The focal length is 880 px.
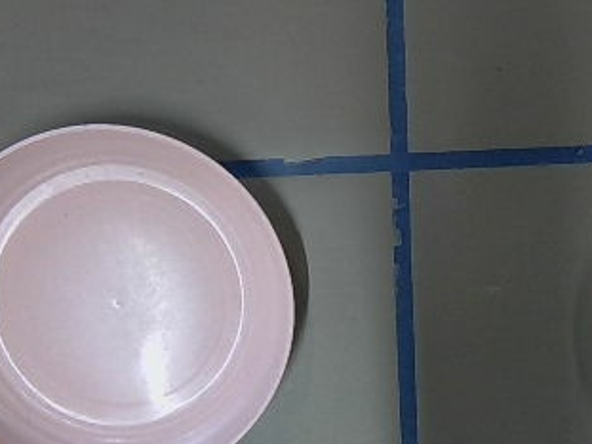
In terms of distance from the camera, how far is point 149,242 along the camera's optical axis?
0.51 metres

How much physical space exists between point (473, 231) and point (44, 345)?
9.93 inches

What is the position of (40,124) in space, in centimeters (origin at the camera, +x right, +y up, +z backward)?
(-14.1, 5.4, -50.7)

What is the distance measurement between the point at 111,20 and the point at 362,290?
0.20 metres

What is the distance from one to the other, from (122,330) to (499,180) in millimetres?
231

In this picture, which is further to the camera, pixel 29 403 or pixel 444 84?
pixel 29 403

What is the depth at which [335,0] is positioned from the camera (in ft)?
1.60

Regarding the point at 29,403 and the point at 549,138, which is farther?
the point at 29,403

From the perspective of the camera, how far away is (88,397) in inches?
20.51

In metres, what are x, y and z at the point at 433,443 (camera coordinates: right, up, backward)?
(0.080, -0.130, -0.513)

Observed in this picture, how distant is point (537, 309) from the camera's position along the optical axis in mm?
499

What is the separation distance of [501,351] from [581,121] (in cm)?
14.0

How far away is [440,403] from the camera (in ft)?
1.67

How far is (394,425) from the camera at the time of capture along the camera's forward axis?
20.22 inches

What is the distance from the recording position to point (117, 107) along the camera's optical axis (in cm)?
50.3

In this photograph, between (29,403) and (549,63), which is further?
(29,403)

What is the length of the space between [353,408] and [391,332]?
50mm

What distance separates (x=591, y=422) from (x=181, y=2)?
335 millimetres

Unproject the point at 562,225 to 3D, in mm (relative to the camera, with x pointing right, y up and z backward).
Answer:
(152, -2, -492)

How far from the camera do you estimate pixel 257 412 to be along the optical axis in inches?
19.64

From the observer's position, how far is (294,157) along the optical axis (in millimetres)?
499
